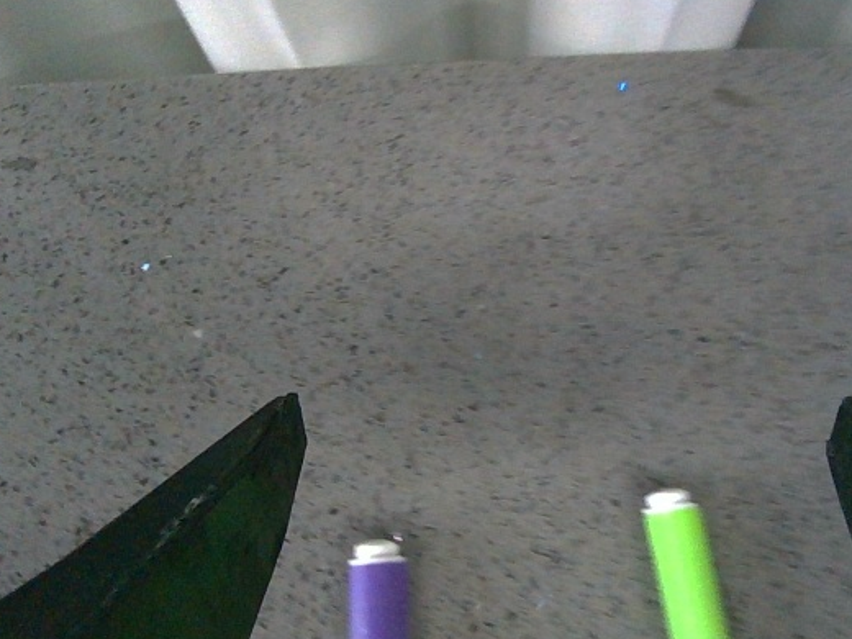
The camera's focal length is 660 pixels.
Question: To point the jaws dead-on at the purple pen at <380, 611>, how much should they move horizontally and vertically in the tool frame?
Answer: 1.6 inches left / 3.9 inches down

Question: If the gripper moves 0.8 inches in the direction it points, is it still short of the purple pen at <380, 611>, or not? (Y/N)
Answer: Y

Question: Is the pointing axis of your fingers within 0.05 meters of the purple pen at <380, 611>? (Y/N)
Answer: N

